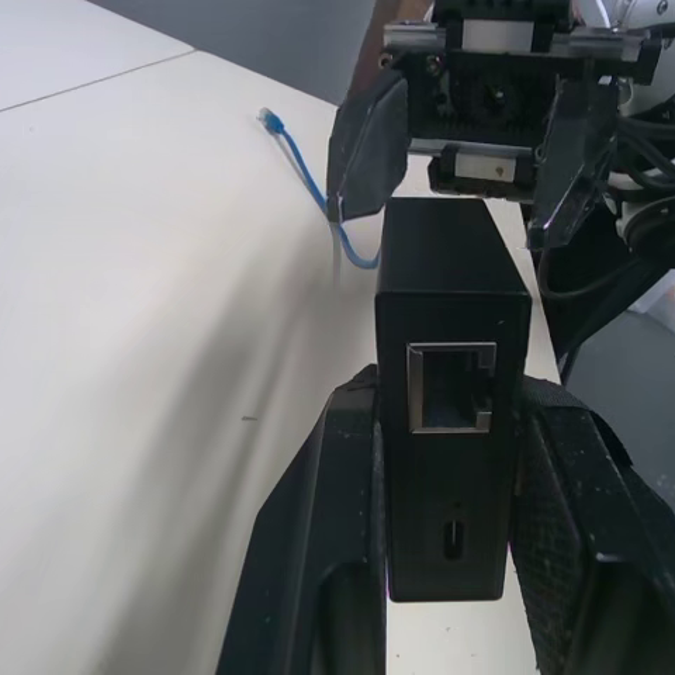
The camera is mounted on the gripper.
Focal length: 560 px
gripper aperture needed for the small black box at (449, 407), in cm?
1.9 centimetres
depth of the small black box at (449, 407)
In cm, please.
7.9 centimetres
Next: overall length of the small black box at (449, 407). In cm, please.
7.6 centimetres
